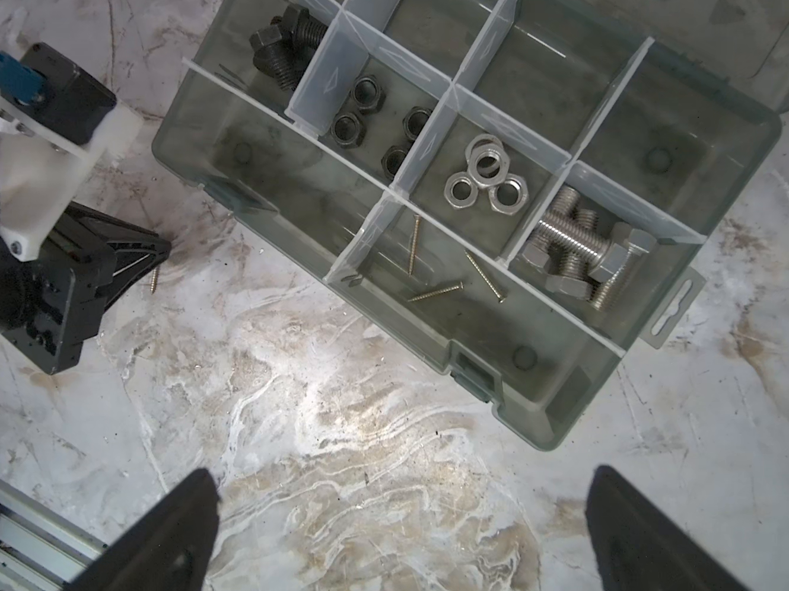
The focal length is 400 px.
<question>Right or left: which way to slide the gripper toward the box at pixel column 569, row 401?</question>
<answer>I'm going with right.</answer>
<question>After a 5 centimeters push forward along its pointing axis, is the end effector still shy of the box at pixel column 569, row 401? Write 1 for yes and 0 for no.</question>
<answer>1</answer>
